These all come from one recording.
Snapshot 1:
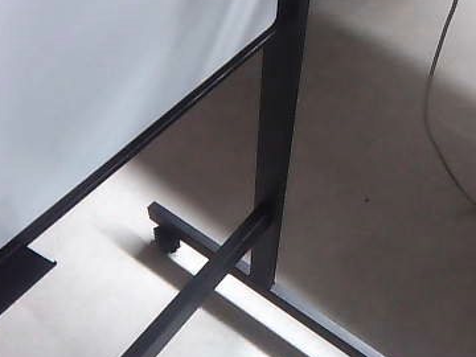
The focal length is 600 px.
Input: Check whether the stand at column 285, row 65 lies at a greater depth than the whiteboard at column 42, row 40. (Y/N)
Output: Y
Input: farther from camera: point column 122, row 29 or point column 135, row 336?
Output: Of the pair point column 122, row 29 and point column 135, row 336, the one farther out is point column 135, row 336.
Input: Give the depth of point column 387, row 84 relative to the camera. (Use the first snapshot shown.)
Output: Along the camera's viewing axis, point column 387, row 84 is 1520 millimeters out.
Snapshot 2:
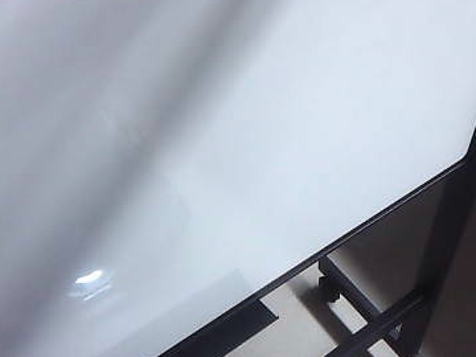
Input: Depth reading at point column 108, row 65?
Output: In this image, the depth of point column 108, row 65 is roughly 335 millimeters.
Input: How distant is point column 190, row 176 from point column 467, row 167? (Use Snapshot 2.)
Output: Point column 190, row 176 lies at a distance from point column 467, row 167 of about 444 millimeters.
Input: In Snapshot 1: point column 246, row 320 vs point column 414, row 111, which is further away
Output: Between point column 246, row 320 and point column 414, row 111, the greater distance from the camera belongs to point column 414, row 111.
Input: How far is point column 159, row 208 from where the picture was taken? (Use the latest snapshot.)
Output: The camera sees point column 159, row 208 at a depth of 435 millimeters.
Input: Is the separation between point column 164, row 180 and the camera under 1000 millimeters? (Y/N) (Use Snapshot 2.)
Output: Y
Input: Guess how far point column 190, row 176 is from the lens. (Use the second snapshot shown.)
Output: Point column 190, row 176 lies at roughly 433 millimeters from the camera.
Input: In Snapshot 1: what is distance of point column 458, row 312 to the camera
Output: Measured from the camera, point column 458, row 312 is 1132 millimeters away.
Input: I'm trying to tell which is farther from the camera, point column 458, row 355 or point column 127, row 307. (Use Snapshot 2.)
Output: Of point column 458, row 355 and point column 127, row 307, the one with the larger depth is point column 458, row 355.
